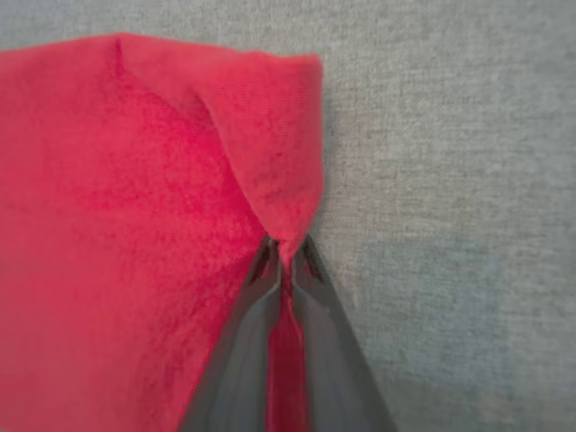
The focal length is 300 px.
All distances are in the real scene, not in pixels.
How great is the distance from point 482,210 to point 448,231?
1.0cm

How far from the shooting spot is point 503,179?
8.0 cm

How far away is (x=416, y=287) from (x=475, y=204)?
28 mm

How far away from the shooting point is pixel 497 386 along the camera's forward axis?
0.082 m

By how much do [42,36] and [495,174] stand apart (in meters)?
0.187

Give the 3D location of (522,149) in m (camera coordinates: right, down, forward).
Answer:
(0.062, -0.018, 0.079)

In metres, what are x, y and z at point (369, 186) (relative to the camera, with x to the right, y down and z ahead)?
(0.024, -0.008, 0.088)

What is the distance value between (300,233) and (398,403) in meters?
0.059

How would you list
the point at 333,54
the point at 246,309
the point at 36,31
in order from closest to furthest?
1. the point at 246,309
2. the point at 333,54
3. the point at 36,31

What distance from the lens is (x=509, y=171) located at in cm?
8.0

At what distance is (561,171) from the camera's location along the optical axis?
7.7 centimetres

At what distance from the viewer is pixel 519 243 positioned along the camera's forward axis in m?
0.079

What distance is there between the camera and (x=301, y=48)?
93 mm

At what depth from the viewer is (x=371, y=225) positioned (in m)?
0.088

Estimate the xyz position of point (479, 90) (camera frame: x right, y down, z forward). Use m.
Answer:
(0.052, -0.034, 0.081)

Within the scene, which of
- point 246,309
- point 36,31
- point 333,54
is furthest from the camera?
point 36,31

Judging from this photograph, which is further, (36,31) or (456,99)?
(36,31)

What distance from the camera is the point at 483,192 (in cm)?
8.1

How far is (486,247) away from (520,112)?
37 millimetres

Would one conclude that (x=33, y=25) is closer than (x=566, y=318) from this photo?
No

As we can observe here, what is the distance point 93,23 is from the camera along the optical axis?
117mm

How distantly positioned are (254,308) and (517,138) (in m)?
0.081

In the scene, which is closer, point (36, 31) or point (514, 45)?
point (514, 45)
